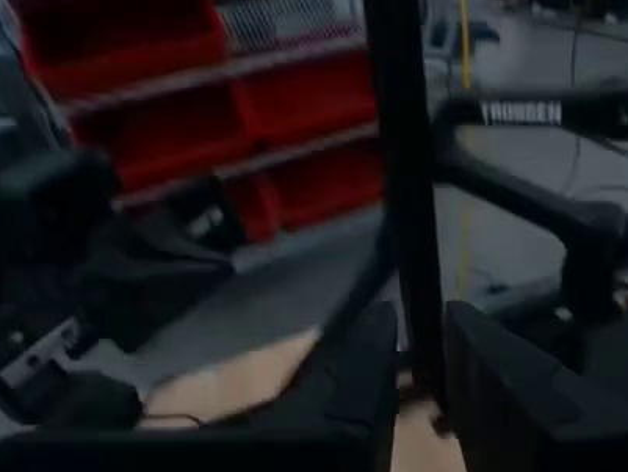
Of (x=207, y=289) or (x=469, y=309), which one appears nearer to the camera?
(x=469, y=309)

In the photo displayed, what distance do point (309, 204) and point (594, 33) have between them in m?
3.25

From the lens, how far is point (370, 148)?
6.200ft

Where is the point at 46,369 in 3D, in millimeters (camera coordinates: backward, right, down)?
(-276, -135, 68)

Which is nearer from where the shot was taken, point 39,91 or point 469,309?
point 469,309

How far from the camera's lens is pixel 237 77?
5.318 feet

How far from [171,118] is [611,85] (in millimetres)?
1431

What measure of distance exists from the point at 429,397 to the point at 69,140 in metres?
1.37

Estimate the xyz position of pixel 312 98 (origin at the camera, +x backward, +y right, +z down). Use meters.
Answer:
(-1.761, -0.001, -0.474)

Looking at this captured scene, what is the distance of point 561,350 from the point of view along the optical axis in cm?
59.5

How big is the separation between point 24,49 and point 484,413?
5.454 feet

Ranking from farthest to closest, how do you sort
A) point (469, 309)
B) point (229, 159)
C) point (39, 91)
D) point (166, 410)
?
point (229, 159) > point (39, 91) > point (166, 410) > point (469, 309)

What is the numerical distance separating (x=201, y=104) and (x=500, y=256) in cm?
123.0

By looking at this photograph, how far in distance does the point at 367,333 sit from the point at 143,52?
1581mm

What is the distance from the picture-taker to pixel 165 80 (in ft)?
5.06

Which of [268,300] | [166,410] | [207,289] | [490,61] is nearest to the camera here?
[207,289]

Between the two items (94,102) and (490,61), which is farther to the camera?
(490,61)

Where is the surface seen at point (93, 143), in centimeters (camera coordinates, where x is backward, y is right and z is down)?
(-162.7, -66.2, -28.0)

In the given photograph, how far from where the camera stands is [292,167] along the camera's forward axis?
1.87m

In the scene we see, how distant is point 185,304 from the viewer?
282 mm

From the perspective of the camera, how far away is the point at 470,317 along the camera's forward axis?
0.301 feet

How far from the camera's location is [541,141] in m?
2.65

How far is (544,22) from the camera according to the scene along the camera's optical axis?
4308 millimetres
